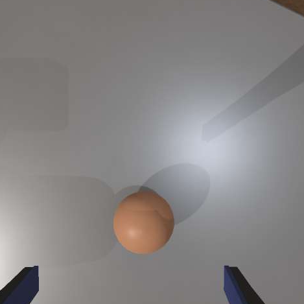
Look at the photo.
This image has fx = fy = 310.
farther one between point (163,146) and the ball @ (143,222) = point (163,146)
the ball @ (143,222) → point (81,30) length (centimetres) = 14
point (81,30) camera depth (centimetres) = 22
